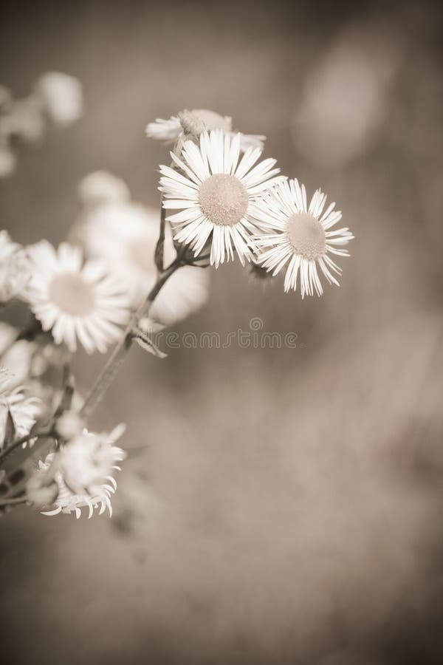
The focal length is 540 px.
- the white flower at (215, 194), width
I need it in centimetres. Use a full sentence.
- Measured across, the white flower at (215, 194) comes to 1.8 centimetres.
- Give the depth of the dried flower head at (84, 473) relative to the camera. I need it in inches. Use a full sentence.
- The distance between the lens and the dried flower head at (84, 473) is 2.6 inches.
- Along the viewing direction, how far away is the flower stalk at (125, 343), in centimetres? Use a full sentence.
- In camera coordinates, the flower stalk at (125, 343) has a depth of 7.5 centimetres.
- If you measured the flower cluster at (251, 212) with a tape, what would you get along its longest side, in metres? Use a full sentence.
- Measured along its longest side, the flower cluster at (251, 212) is about 0.028 metres.
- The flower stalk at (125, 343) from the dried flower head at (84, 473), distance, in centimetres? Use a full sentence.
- The straight-line distance between the flower stalk at (125, 343) and the dried flower head at (84, 473) is 1.8 centimetres.
